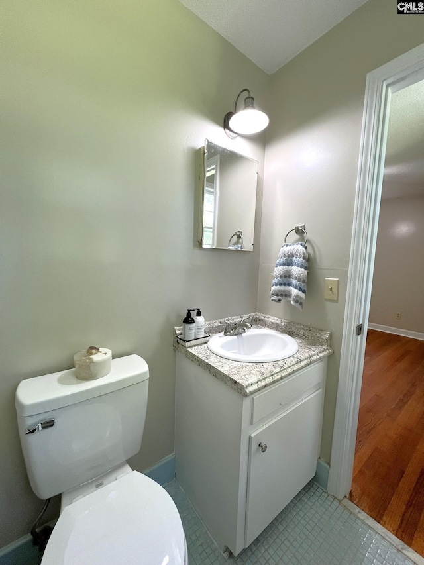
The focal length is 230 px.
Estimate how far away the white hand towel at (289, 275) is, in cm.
126.9
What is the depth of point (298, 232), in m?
1.313
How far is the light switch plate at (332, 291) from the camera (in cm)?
118.9
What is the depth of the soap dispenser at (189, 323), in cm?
114.6
